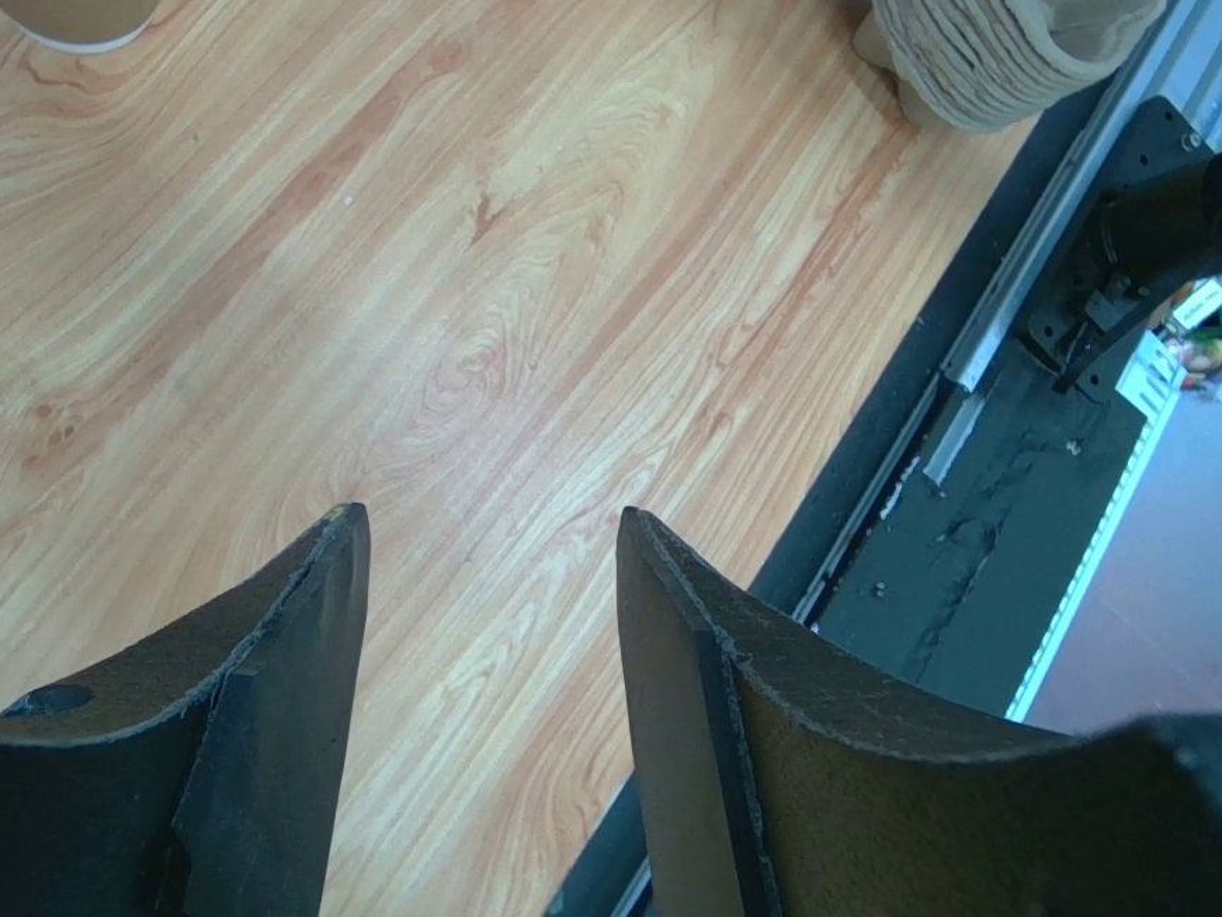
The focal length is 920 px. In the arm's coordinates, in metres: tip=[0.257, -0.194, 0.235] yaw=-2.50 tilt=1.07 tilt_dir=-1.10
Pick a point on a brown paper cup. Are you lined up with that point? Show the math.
Brown paper cup: pixel (82, 6)
Going straight down, the gripper lands at: (326, 557)
Offset right in the image ≈ -0.098 m
Offset up in the image ≈ 0.185 m
Image right, in the arm's axes = (cos(yaw), sin(yaw)) = (cos(-2.50), sin(-2.50)) = (-0.801, -0.598)
Image up, in the arm's axes = (-sin(yaw), cos(yaw)) = (0.598, -0.801)
Move = offset right · image right + offset up · image up = -0.098 · (-0.801, -0.598) + 0.185 · (0.598, -0.801) = (0.189, -0.090) m
Goal = tip + move = (0.257, -0.194) + (0.189, -0.090) = (0.446, -0.284) m
Length of the move = √(0.189² + (-0.090)²) = 0.209 m
Lined up (within 0.02 m)? 0.209 ≥ 0.02, so no
